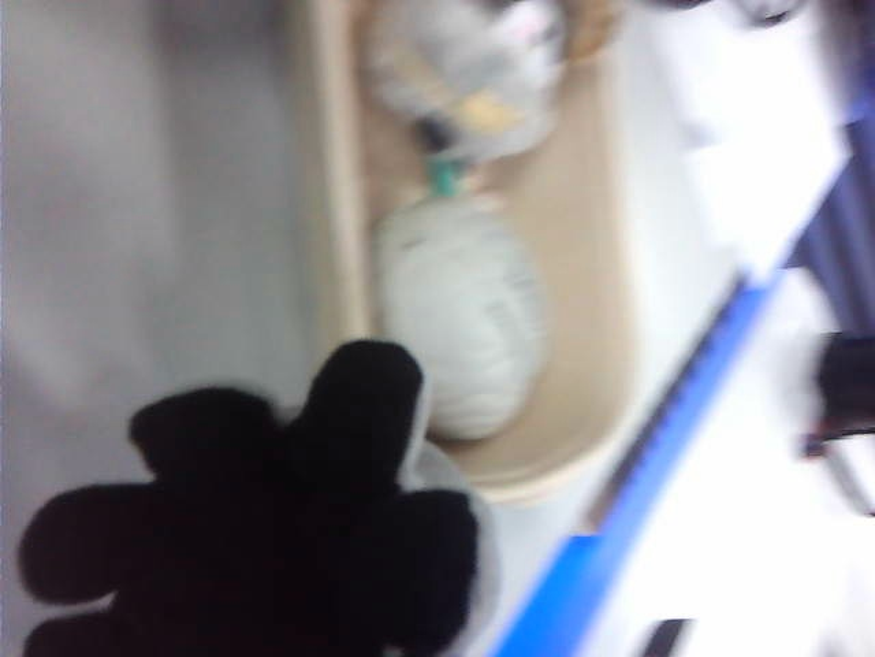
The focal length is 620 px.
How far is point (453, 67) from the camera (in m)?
0.16
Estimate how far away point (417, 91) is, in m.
0.17
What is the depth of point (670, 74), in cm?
33.4
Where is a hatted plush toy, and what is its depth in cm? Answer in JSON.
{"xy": [323, 534], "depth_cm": 8.6}
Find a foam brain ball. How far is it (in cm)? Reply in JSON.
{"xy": [460, 293], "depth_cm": 15.6}
